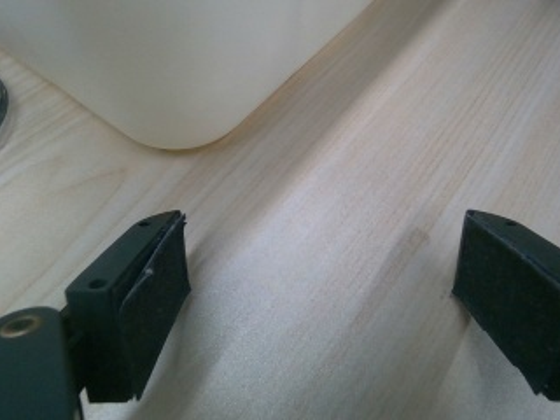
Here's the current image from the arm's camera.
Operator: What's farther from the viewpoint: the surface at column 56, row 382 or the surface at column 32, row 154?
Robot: the surface at column 32, row 154
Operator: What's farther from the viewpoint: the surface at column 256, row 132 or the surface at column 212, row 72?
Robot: the surface at column 256, row 132
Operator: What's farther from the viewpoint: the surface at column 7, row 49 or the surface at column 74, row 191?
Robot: the surface at column 7, row 49
